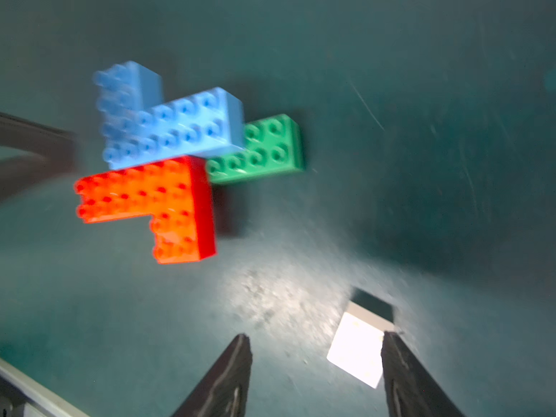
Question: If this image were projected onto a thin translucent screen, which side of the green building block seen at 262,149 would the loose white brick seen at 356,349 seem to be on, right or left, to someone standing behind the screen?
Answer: left

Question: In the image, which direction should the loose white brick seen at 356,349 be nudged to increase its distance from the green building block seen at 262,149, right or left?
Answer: right

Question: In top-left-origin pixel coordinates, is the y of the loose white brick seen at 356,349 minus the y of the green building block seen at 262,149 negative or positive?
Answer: positive

